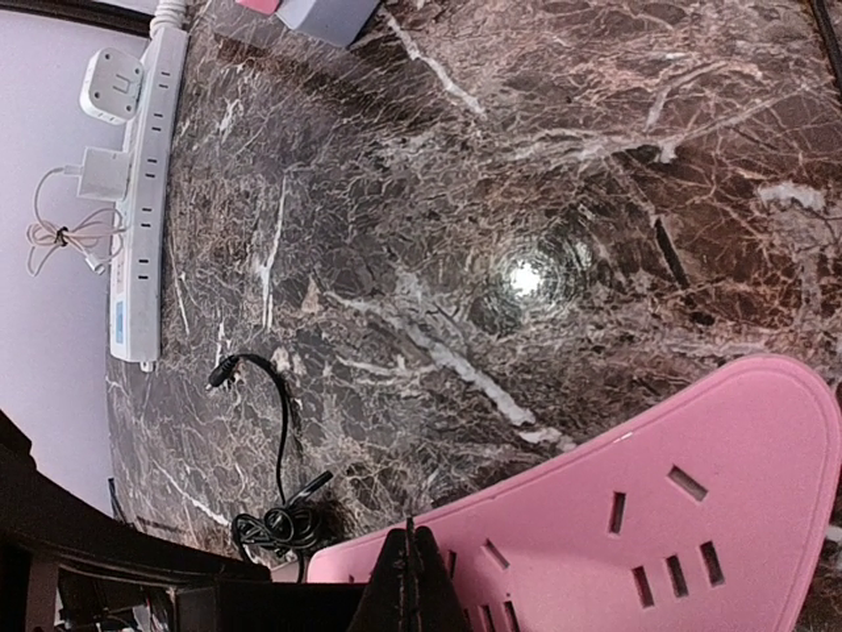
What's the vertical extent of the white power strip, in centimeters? 3.1
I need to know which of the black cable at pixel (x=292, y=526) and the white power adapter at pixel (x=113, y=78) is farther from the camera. white power adapter
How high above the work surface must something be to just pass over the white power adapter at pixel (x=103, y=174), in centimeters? 7.1
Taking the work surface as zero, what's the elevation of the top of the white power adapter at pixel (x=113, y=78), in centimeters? 8.0
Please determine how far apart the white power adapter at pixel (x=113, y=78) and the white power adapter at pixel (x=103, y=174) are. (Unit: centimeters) 9.1
